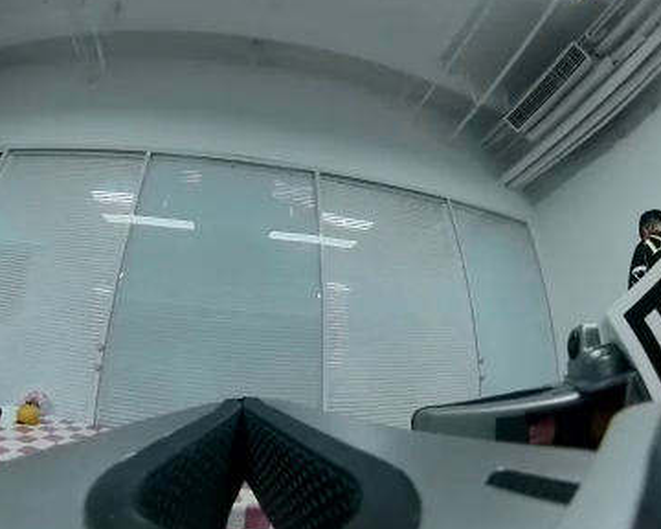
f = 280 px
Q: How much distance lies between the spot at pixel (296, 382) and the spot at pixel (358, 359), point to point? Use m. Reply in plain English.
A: That's roughly 0.357 meters.
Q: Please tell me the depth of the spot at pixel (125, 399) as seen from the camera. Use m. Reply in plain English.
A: Maybe 0.941 meters.
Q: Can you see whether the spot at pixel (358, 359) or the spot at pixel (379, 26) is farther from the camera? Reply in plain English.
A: My answer is the spot at pixel (379, 26).
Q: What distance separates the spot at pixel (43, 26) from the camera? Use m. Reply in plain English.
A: Looks like 0.940 meters.
